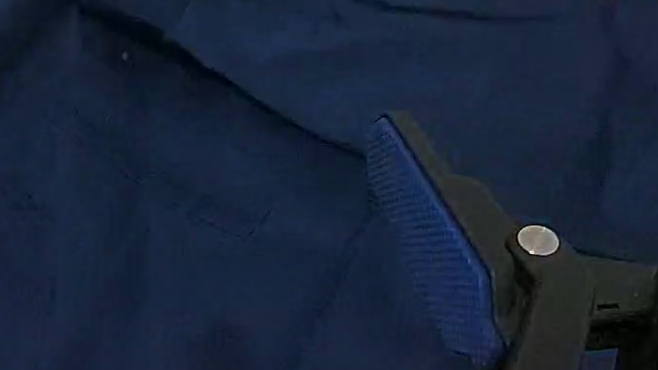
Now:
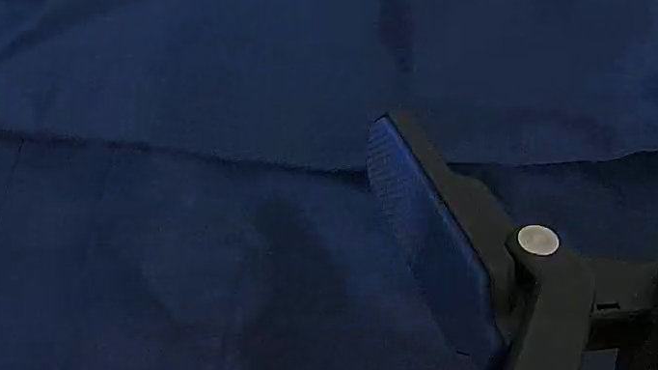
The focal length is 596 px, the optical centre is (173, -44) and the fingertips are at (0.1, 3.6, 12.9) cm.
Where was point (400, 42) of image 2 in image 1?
[601, 167]
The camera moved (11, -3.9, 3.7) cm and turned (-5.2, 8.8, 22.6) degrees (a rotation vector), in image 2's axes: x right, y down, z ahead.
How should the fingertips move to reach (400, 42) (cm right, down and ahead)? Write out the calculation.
Same point in image 1: (601, 167)
Lens distortion: too large to triangulate
Estimated depth ~ 22.8 cm
Right of the camera ~ 9.2 cm
Down from the camera ~ 3.5 cm
Offset = (right, down, depth) - fingertips = (9.2, 3.5, 22.8) - (0.1, 3.6, 12.9) = (9.1, -0.1, 9.9) cm
Between the fingers? no
